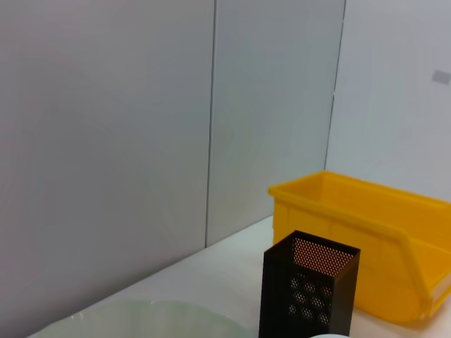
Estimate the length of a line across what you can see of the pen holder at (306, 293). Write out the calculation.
Physical size: about 9.2 cm
Edge pixels: (262, 283), (355, 289)
Apparent size = sqrt((355 - 262)^2 + (289 - 283)^2) = 93 px
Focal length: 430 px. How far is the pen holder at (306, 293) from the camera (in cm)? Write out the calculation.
Depth = focal length * physical size / apparent size = 430 * 9.2 / 93 = 42.5 cm
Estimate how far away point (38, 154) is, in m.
0.426
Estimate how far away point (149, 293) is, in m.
0.533
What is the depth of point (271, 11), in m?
0.674
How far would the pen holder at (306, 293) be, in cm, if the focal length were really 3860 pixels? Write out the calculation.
Depth = focal length * physical size / apparent size = 3860 * 9.2 / 93 = 381.8 cm
